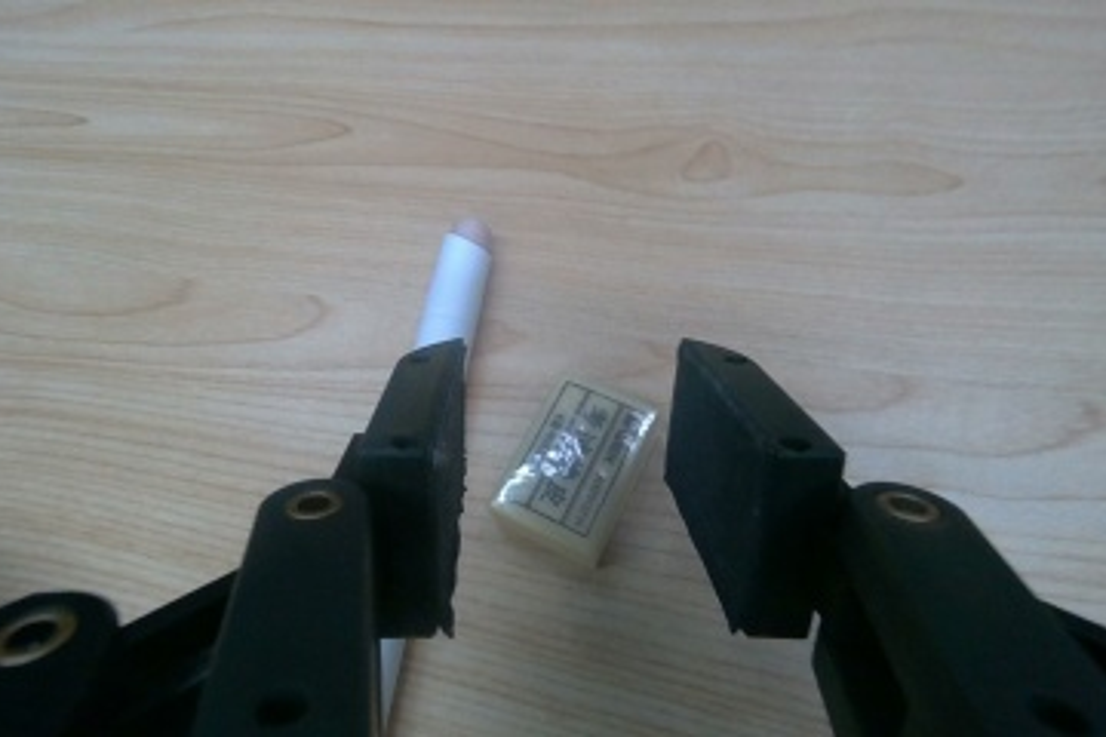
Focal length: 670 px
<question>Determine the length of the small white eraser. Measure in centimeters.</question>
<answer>around 3.2 cm</answer>
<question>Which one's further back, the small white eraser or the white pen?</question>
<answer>the white pen</answer>
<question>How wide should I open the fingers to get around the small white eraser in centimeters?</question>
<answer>around 2.1 cm</answer>
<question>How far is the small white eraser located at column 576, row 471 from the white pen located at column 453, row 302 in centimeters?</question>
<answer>around 4.9 cm</answer>
